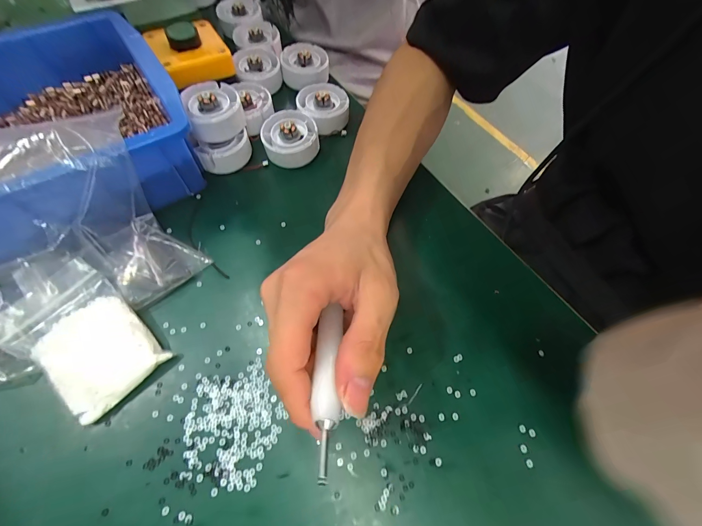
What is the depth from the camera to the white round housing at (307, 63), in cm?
35.2
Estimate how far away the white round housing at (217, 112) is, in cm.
28.0
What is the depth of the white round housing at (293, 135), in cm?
29.8
